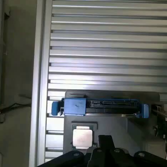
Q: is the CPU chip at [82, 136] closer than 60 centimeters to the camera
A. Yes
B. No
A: A
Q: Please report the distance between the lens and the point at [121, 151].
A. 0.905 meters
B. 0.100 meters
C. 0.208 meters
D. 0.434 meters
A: B
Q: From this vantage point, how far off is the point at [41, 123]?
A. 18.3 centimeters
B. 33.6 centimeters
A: B
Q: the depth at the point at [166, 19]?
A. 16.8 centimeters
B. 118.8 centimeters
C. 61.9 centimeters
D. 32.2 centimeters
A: D
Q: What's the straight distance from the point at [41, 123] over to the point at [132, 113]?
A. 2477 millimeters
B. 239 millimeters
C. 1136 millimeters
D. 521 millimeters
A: B
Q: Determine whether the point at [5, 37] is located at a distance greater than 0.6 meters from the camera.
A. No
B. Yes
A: B
